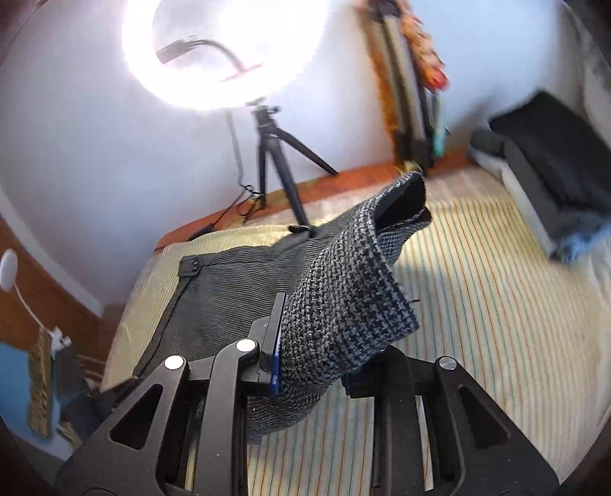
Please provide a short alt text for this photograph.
Robotic grippers folding a dark garment on a bed
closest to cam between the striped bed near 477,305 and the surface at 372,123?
the striped bed near 477,305
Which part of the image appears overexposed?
The glowing ring light at the top
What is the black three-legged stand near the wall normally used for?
It is normally used to hold a light, camera or similar device steady.
